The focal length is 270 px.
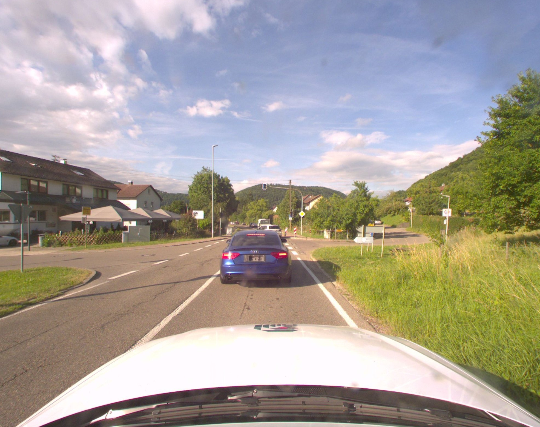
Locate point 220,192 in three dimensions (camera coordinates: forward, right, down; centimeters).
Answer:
(7194, -1317, -538)

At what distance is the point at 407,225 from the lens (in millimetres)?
55244

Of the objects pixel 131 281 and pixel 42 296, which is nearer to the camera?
pixel 42 296

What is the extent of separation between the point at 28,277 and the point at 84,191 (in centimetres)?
3223

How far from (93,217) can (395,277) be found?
27429 mm

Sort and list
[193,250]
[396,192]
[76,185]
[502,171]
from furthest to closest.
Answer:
1. [396,192]
2. [76,185]
3. [193,250]
4. [502,171]

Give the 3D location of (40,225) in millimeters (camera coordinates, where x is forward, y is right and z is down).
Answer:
(30179, -25880, 1332)

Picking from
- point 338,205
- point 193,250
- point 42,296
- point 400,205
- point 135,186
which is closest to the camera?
point 42,296

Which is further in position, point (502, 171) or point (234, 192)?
point (234, 192)

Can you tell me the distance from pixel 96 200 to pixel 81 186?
9.57ft

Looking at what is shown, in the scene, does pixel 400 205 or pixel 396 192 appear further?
pixel 396 192

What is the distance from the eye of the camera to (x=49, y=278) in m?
8.55

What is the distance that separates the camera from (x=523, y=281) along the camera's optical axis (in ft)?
17.5

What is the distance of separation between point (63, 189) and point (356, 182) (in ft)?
121

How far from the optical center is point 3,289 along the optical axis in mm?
7545

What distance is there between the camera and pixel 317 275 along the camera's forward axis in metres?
7.84

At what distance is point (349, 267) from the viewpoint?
8.88m

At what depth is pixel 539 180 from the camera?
33.2 ft

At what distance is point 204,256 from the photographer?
13.5 m

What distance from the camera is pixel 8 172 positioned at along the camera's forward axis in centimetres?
2678

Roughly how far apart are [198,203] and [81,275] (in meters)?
48.7

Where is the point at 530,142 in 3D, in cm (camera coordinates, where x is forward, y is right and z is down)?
(1218, 1192, -317)

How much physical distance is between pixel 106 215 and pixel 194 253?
15614mm
